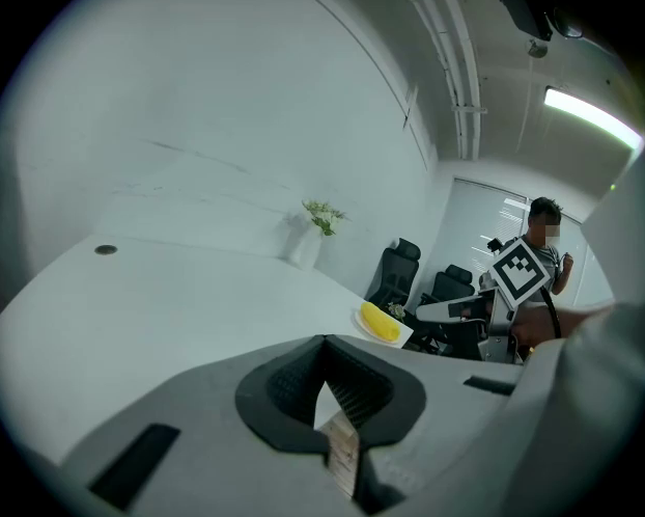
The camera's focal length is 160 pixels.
What's the z-distance of the plate near [373, 333] from the camera?
37.9 cm
Which one is closer up, the spot at [386, 185] or the spot at [431, 319]?
The spot at [431, 319]
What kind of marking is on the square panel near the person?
A black-and-white blocky marker pattern
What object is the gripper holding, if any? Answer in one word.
Nothing
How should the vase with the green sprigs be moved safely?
Grip its body gently, keeping it upright
